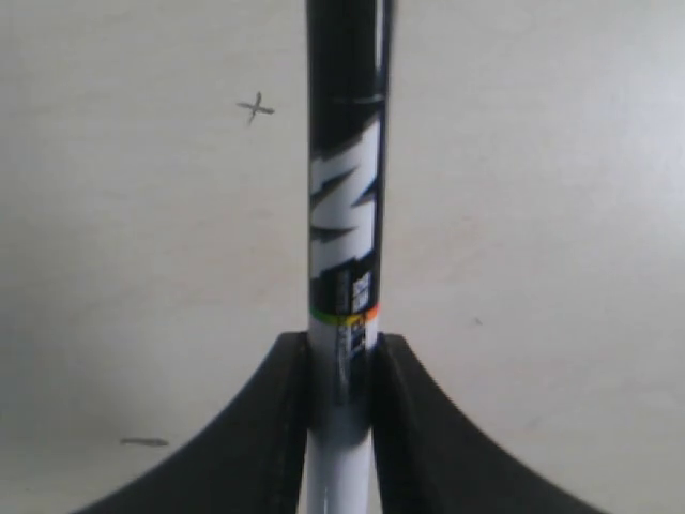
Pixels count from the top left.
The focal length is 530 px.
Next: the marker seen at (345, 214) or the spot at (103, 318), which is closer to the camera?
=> The marker seen at (345, 214).
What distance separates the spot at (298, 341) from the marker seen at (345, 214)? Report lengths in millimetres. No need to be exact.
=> 36 millimetres.
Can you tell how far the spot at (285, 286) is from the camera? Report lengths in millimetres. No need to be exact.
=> 151 millimetres.
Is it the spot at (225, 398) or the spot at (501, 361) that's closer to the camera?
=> The spot at (225, 398).
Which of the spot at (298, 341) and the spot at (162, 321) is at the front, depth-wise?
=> The spot at (298, 341).
